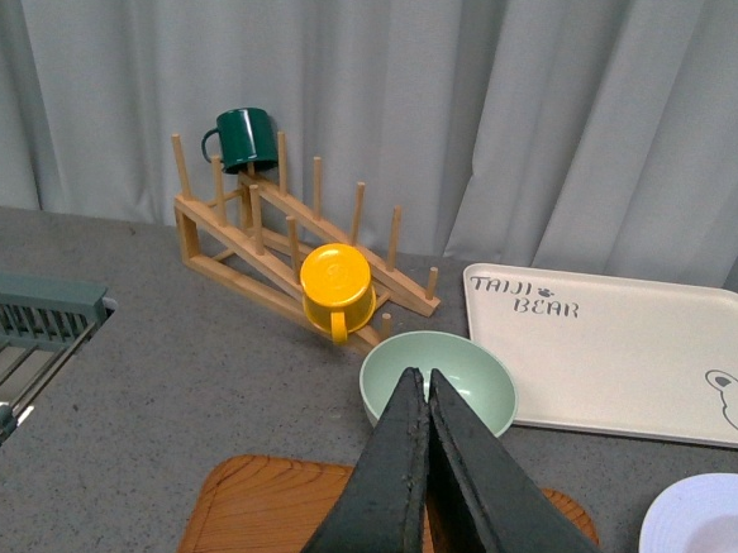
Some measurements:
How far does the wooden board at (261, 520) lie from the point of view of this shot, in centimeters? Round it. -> roughly 36 centimeters
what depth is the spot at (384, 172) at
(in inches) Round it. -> roughly 26 inches
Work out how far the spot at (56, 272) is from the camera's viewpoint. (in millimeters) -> roughly 638 millimeters
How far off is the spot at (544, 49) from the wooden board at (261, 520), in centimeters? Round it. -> roughly 55 centimeters
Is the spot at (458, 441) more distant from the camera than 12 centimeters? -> no
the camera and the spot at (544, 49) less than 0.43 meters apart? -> no
